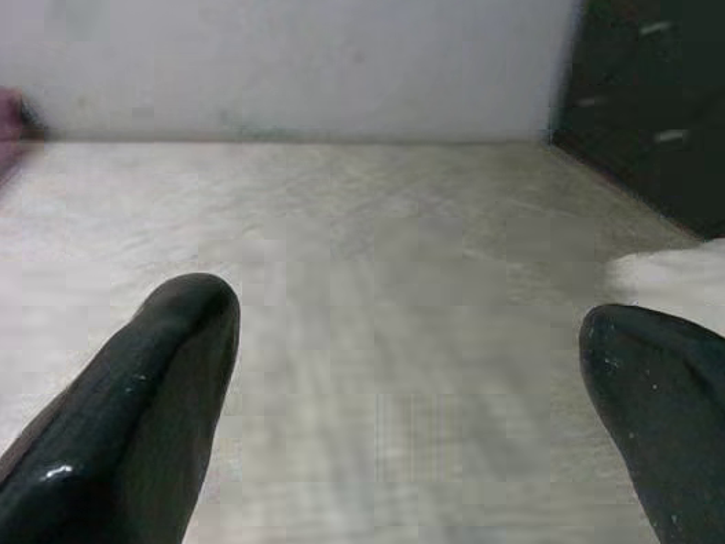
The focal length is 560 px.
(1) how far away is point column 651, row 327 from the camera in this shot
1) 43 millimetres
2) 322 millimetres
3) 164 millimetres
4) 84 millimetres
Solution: 4) 84 millimetres
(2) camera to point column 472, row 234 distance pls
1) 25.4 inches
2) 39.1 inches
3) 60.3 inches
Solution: 2) 39.1 inches
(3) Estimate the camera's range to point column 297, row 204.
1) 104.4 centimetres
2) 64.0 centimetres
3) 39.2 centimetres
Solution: 1) 104.4 centimetres
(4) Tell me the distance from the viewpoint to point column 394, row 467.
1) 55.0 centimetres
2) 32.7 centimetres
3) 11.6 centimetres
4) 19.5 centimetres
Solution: 1) 55.0 centimetres
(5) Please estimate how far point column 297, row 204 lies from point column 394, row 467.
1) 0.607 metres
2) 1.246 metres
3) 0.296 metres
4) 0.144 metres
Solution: 1) 0.607 metres
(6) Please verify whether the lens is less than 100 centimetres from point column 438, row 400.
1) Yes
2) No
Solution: 1) Yes
